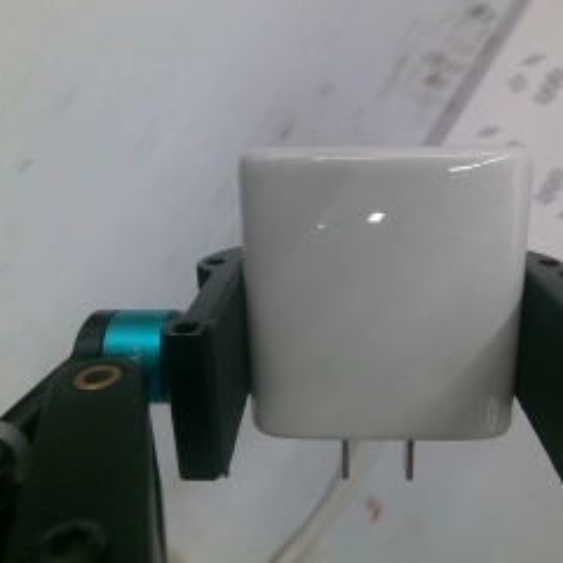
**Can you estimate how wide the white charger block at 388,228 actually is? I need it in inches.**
roughly 1.9 inches

